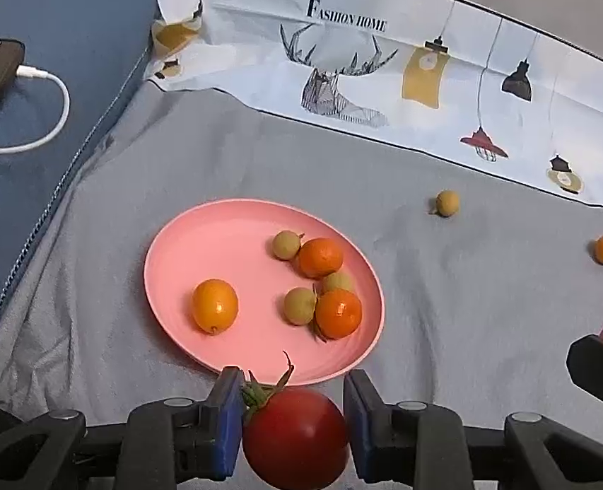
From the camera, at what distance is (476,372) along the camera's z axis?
425 millimetres

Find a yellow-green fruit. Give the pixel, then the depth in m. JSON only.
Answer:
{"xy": [446, 202], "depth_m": 0.578}

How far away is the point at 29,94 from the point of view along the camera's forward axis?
33.9cm

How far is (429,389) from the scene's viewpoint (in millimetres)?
402

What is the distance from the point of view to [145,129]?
547mm

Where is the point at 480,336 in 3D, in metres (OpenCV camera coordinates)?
(0.164, 0.084, 0.458)

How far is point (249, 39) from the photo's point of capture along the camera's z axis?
736mm

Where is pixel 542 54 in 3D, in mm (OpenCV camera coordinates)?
(393, -312, 753)

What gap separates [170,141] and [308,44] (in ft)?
1.006

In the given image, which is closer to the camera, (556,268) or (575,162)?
(556,268)

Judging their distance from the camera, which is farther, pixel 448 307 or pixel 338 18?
pixel 338 18

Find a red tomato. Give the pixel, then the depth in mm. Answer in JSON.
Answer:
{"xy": [295, 439], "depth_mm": 126}

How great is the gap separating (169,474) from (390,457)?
0.148 ft

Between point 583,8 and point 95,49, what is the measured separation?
733mm

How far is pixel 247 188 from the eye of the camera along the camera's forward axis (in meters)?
0.535

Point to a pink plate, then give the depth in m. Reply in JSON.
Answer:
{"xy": [198, 248], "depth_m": 0.445}

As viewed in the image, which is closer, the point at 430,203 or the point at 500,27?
the point at 430,203

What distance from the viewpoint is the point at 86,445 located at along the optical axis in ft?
0.295

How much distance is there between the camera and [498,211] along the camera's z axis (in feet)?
2.025

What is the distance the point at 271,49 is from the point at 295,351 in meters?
0.504
